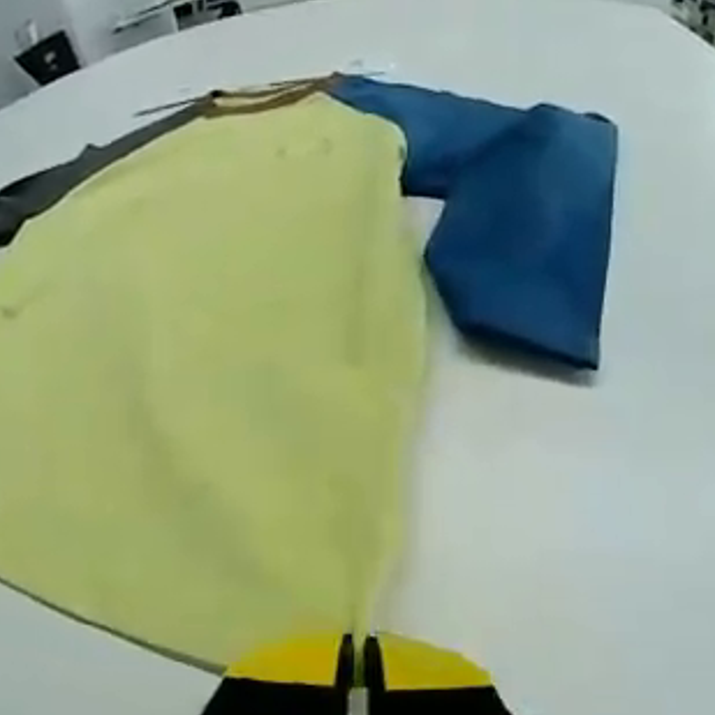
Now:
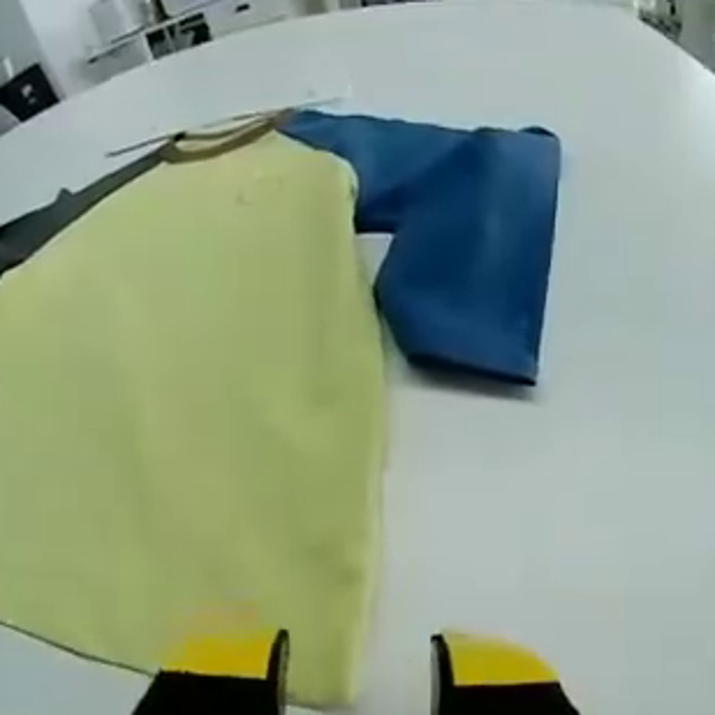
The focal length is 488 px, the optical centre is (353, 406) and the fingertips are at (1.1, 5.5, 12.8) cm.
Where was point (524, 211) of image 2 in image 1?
[583, 191]
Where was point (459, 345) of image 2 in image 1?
[514, 319]
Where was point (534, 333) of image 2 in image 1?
[594, 315]
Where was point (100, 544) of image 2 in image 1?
[103, 506]
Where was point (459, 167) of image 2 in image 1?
[514, 141]
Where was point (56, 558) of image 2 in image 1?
[53, 518]
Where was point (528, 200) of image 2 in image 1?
[587, 180]
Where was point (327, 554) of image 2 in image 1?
[350, 523]
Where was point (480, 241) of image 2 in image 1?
[537, 216]
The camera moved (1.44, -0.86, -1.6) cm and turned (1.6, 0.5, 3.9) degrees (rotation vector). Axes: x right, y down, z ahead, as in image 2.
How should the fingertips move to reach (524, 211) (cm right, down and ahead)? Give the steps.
In image 1: (583, 191)
Lens distortion: too large to triangulate
Depth ≈ 23.4 cm
Right of the camera ≈ 9.1 cm
Down from the camera ≈ -10.4 cm
From the fingertips = (right, down, depth) - fingertips = (9.1, -10.4, 23.4) - (1.1, 5.5, 12.8) = (8.0, -15.9, 10.6) cm
Between the fingers? no
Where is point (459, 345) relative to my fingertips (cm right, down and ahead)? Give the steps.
In image 1: (514, 319)
Lens distortion: too large to triangulate
Depth ≈ 19.5 cm
Right of the camera = (x - centre x) * depth / focal length = (459 - 353) * 19.5 / 488 = 4.2 cm
Down from the camera = (y - centre y) * depth / focal length = (345 - 406) * 19.5 / 488 = -2.4 cm
From the fingertips = (right, down, depth) - fingertips = (4.2, -2.4, 19.5) - (1.1, 5.5, 12.8) = (3.1, -7.9, 6.7) cm
Between the fingers? no
